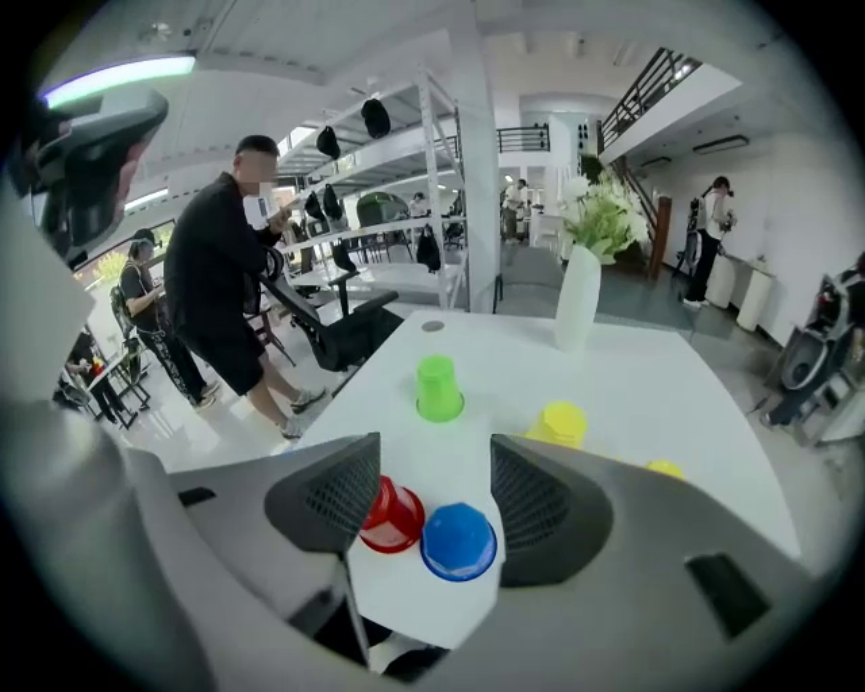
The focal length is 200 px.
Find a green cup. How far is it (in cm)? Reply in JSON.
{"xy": [437, 387], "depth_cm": 25.8}
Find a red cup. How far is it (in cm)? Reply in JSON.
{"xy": [391, 514], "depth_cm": 13.0}
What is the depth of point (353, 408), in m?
0.313
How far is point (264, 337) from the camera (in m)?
1.590
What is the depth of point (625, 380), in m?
0.292
